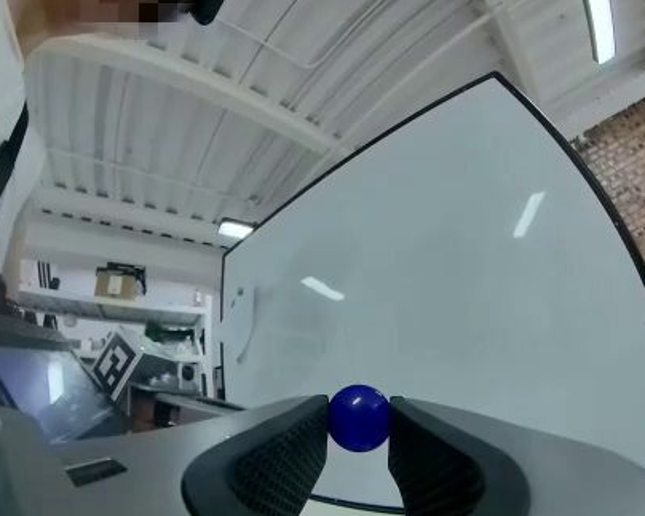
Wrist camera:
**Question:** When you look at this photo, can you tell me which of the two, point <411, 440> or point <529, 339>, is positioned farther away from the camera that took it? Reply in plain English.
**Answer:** The farther one is point <529, 339>.

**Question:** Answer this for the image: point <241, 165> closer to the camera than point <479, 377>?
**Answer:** no

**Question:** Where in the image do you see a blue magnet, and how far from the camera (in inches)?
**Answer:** <360, 417>, 3.5 in

